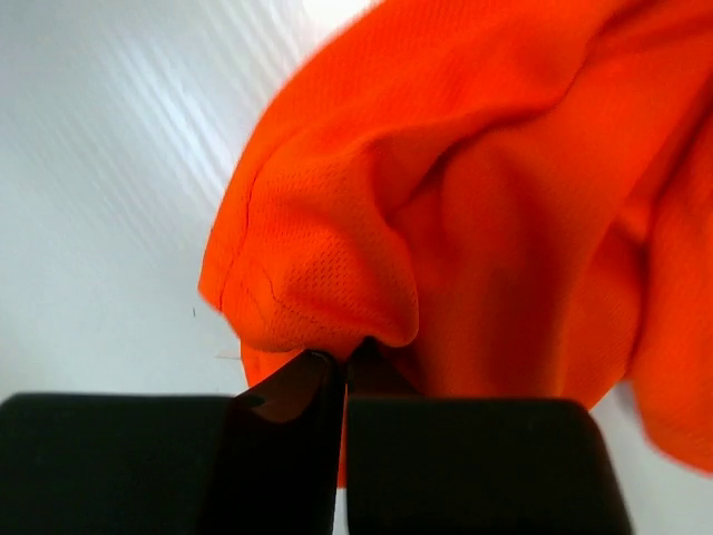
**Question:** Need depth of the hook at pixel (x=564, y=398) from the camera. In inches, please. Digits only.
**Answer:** No hook in view.

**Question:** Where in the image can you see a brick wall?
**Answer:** Not in the image.

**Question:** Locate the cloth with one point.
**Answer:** (x=334, y=301)

